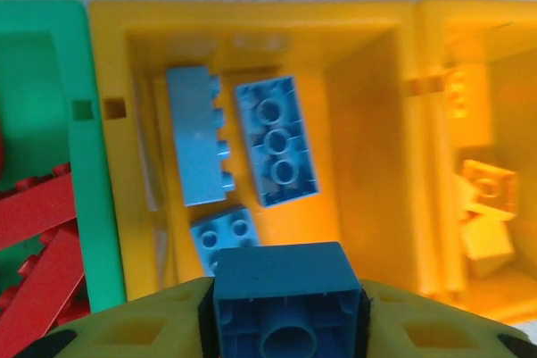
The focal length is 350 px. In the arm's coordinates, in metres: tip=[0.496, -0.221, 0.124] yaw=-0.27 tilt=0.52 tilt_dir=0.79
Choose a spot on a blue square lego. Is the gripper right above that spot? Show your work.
Blue square lego: at (229, 228)
Going straight down, the gripper lands at: (284, 295)
Gap right in the image ≈ -0.005 m
Gap up in the image ≈ 0.002 m
Image right, in the arm's axes = (cos(yaw), sin(yaw)) = (cos(-0.27), sin(-0.27)) = (0.964, -0.267)
Image up, in the arm's axes = (-sin(yaw), cos(yaw)) = (0.267, 0.964)
Move = gap right × image right + gap up × image up = -0.005 × (0.964, -0.267) + 0.002 × (0.267, 0.964) = (-0.004, 0.003) m
New position = tip + move = (0.496, -0.221) + (-0.004, 0.003) = (0.492, -0.218) m
Length of the move = √((-0.004)² + 0.003²) = 0.005 m
Lined up (within 0.02 m)? 0.005 < 0.02, so yes
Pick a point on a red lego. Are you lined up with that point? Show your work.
Red lego: at (39, 204)
Going straight down, the gripper lands at: (284, 295)
Gap right in the image ≈ -0.086 m
Gap up in the image ≈ 0.018 m
Image right, in the arm's axes = (cos(yaw), sin(yaw)) = (cos(-0.27), sin(-0.27)) = (0.964, -0.267)
Image up, in the arm's axes = (-sin(yaw), cos(yaw)) = (0.267, 0.964)
Move = gap right × image right + gap up × image up = -0.086 × (0.964, -0.267) + 0.018 × (0.267, 0.964) = (-0.078, 0.040) m
New position = tip + move = (0.496, -0.221) + (-0.078, 0.040) = (0.418, -0.181) m
Length of the move = √((-0.078)² + 0.040²) = 0.088 m
Lined up (within 0.02 m)? 0.088 ≥ 0.02, so no
